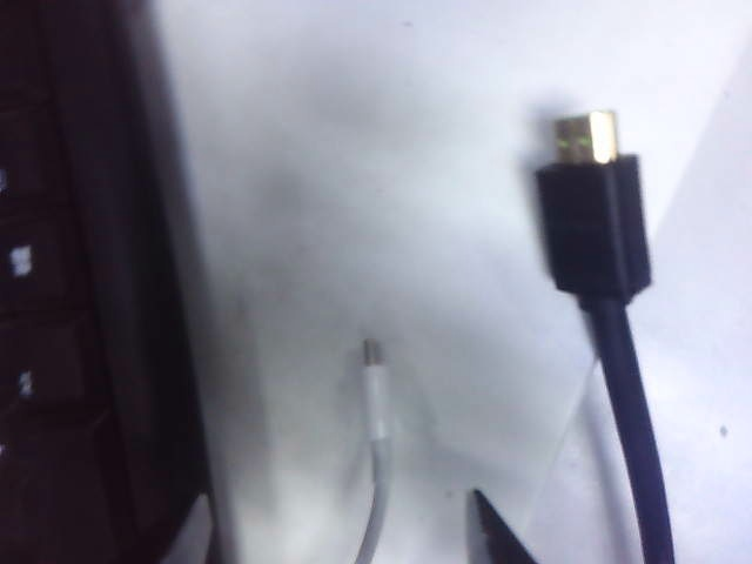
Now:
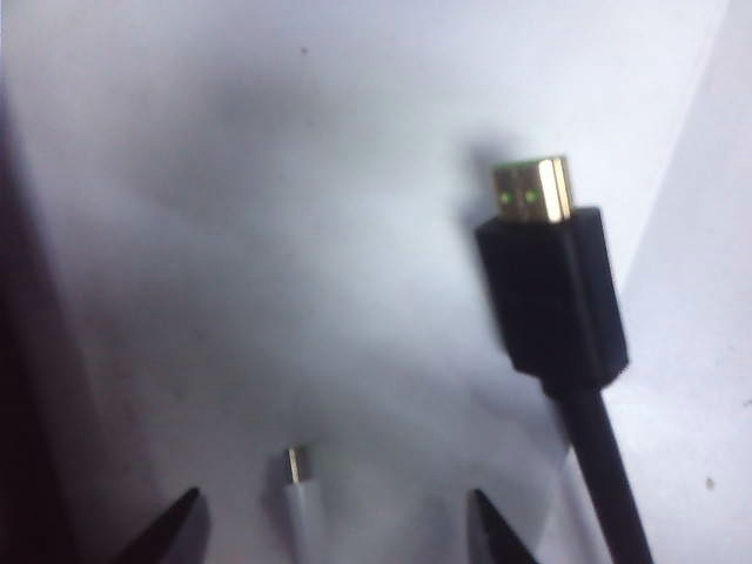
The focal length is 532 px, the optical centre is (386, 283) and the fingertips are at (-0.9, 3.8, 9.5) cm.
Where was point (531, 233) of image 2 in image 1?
[581, 171]
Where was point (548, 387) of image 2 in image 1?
[583, 303]
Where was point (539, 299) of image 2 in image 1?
[583, 225]
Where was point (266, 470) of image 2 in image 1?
[346, 360]
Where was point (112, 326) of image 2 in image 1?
[233, 240]
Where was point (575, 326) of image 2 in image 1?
[609, 246]
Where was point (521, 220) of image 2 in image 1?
[574, 162]
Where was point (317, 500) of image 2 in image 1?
[386, 384]
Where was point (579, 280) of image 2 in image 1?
[616, 211]
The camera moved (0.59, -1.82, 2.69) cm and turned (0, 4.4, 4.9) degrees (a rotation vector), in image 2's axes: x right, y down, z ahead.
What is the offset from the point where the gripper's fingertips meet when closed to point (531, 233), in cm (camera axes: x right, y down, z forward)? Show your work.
Match in image 1: (581, 171)
Lens distortion: small
Corrected for the turn = (581, 171) rotated by (0, -4.4, -4.9) degrees = (526, 160)
Disparity in y = 160 − 233 = -73 px
Pixels from centre = 160 − 283 = -123 px
Depth = (focal length × move down − pixels from centre × move ahead) ÷ disparity = (532 × (-1.82) − (-123) × 2.69) ÷ (-73) = (-968.24 − (-330.87)) ÷ (-73) = -637.37 ÷ (-73) = 8.7 cm
Right of the camera = (x − centre x) × depth ÷ focal length = (531 − 386) × 8.7 ÷ 532 = 2.4 cm
Down from the camera = (y − centre y) × depth ÷ focal length = (233 − 283) × 8.7 ÷ 532 = -0.8 cm
From the fingertips = (right, down, depth) − fingertips = (2.4, -0.8, 8.7) − (-0.9, 3.8, 9.5) = (3.3, -4.6, -0.8) cm
Would the fingertips close on that exact spot? no
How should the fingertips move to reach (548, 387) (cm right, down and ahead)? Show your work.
Match in image 1: (583, 303)
Lens distortion: small
Corrected for the turn = (583, 303) rotated by (0, -4.4, -4.9) degrees = (539, 288)
Disparity in y = 288 − 387 = -99 px
Pixels from centre = 288 − 283 = 5 px
Depth = (focal length × move down − pixels from centre × move ahead) ÷ disparity = (532 × (-1.82) − 5 × 2.69) ÷ (-99) = (-968.24 − 13.45) ÷ (-99) = -981.69 ÷ (-99) = 9.9 cm
Right of the camera = (x − centre x) × depth ÷ focal length = (548 − 386) × 9.9 ÷ 532 = 3.0 cm
Down from the camera = (y − centre y) × depth ÷ focal length = (387 − 283) × 9.9 ÷ 532 = 1.9 cm
From the fingertips = (right, down, depth) − fingertips = (3.0, 1.9, 9.9) − (-0.9, 3.8, 9.5) = (3.9, -1.9, 0.4) cm
Would the fingertips close on that exact spot? maybe
